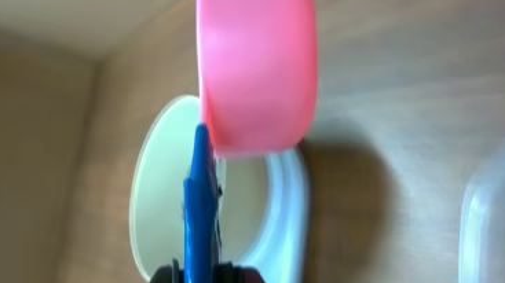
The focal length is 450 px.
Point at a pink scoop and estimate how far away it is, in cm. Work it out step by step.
Location: (258, 22)
Edge pixels: (197, 50), (315, 50)
Size in pixels = 315 - 197 = 118 px
Actual size ≈ 3.5 cm
Distance from the camera = focal length * actual size / size in pixels = 450 * 3.5 / 118 = 13.3 cm
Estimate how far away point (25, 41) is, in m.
1.075
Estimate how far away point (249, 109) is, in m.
0.129
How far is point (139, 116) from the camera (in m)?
0.798
